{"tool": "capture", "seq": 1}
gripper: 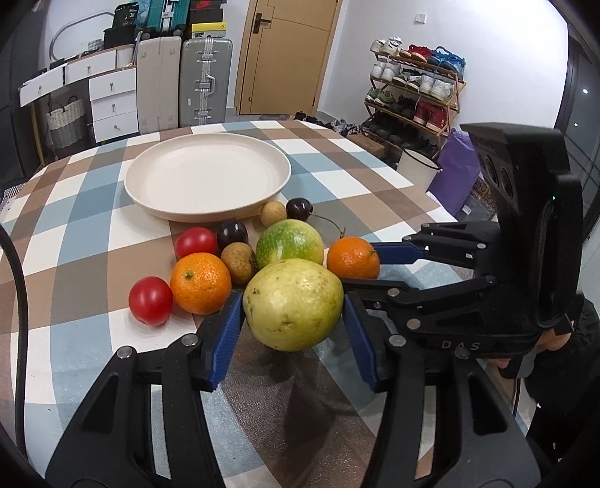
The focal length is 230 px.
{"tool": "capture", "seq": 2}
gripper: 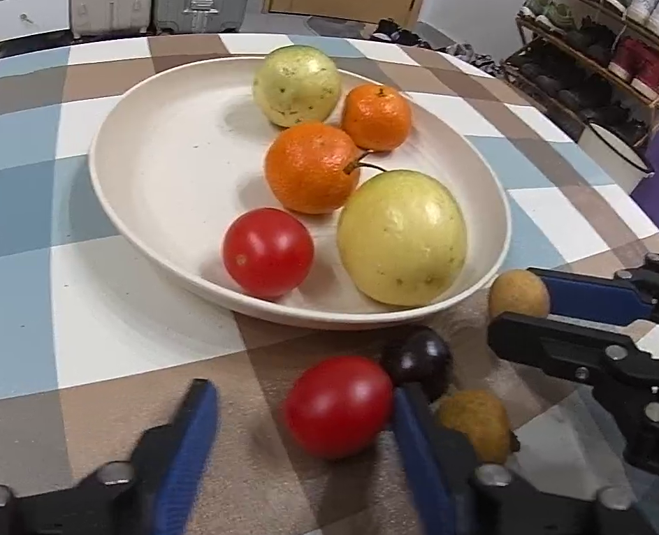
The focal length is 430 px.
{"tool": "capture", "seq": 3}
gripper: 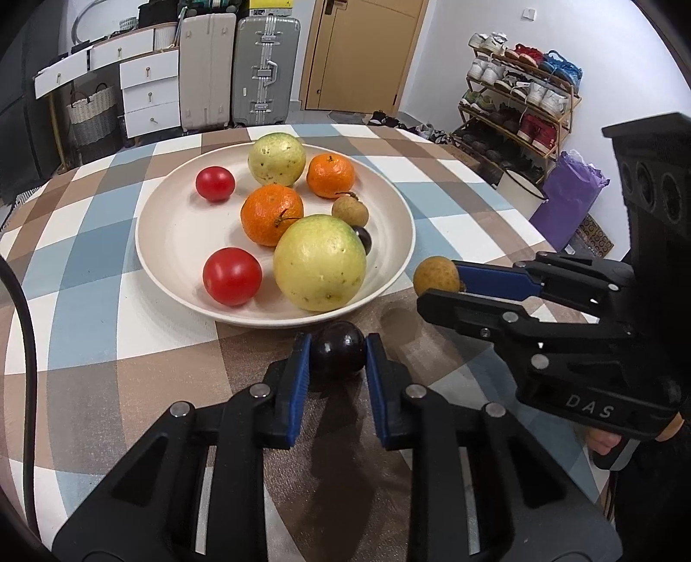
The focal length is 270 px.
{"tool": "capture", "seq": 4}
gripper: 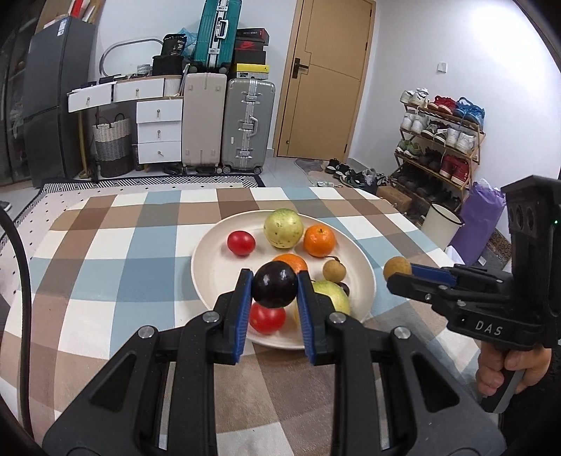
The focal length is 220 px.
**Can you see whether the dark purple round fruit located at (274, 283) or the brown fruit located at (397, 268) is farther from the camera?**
The brown fruit.

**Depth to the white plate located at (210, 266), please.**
0.22 m.

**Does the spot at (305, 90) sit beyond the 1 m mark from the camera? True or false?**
True.

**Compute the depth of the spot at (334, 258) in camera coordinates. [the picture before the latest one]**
0.12 m.

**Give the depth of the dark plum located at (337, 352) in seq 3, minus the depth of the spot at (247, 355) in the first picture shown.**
-0.02 m.

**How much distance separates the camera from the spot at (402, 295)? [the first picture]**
0.12 m.

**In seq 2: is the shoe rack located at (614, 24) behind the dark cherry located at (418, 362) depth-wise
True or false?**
True.

